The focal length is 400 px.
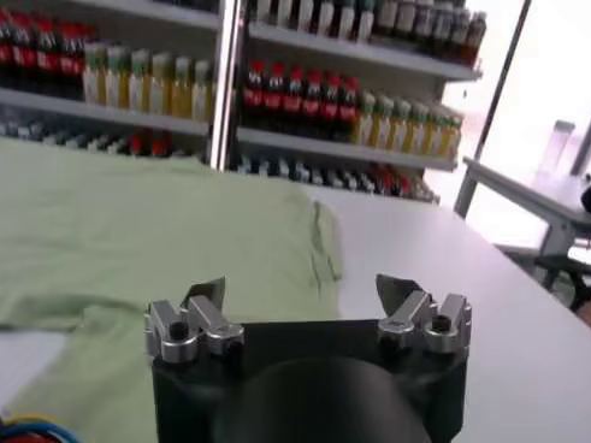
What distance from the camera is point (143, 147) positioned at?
1505 mm

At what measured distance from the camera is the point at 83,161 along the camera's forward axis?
62.3 centimetres

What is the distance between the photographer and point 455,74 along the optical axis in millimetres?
1471

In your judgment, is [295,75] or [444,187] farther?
[444,187]

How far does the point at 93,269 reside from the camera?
1.247ft

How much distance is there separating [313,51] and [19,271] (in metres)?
1.498

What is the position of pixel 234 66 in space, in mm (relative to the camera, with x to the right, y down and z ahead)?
(-199, -506, 1299)

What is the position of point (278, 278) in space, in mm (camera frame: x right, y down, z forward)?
(-17, 61, 422)

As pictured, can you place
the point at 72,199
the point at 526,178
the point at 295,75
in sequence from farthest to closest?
the point at 295,75, the point at 526,178, the point at 72,199

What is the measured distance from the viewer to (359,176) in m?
1.711

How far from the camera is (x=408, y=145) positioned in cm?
152.6

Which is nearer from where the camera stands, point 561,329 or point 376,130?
point 561,329

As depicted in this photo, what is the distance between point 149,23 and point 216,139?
59.3 centimetres

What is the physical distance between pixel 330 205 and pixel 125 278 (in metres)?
0.346

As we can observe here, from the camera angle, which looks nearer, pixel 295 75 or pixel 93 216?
pixel 93 216

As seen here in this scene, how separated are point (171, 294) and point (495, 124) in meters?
2.149

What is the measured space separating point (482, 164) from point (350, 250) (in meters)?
0.950

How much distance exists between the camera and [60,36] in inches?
51.85

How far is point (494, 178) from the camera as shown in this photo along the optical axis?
1172 millimetres

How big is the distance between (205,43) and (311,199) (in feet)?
4.046

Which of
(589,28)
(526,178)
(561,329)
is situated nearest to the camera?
(561,329)

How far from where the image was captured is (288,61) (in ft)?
5.382

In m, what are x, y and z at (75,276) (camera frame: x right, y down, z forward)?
(-0.200, 0.050, 0.365)
